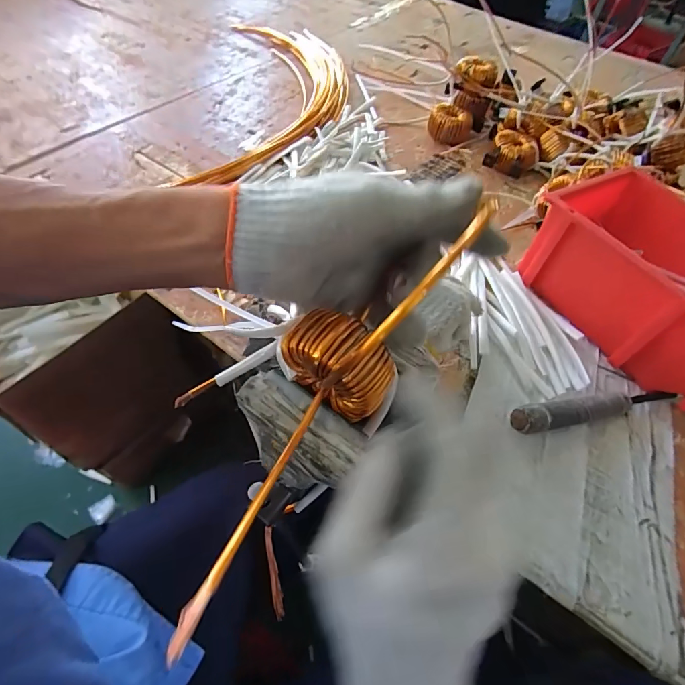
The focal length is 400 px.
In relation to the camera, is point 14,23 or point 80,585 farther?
point 14,23

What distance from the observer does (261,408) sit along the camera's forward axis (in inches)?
10.77

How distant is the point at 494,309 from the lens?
18.92 inches

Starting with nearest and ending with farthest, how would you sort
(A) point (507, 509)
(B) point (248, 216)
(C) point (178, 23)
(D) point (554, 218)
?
(B) point (248, 216), (A) point (507, 509), (D) point (554, 218), (C) point (178, 23)

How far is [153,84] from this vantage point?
2.599 feet

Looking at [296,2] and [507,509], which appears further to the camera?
[296,2]

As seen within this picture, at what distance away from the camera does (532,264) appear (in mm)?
506

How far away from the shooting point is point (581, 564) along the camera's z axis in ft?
1.114

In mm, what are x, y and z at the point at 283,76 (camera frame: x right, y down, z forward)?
(-124, -561, 847)

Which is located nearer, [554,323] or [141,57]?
[554,323]

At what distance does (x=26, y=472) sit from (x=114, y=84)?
102.4 centimetres

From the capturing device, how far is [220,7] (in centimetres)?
105.3

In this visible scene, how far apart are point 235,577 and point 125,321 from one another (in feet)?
1.634

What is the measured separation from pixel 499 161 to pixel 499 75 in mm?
176

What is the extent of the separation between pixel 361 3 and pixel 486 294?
1.116m

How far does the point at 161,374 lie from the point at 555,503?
794 millimetres

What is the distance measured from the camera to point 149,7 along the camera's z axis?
1025 mm

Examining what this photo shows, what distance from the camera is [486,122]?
742mm

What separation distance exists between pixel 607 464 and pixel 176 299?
19.49 inches

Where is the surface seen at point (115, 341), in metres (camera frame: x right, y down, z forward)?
(-0.432, -0.002, 0.764)

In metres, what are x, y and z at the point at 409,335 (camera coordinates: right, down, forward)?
(0.045, -0.005, 0.268)

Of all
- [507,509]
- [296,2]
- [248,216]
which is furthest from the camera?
[296,2]

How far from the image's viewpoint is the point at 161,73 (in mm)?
820
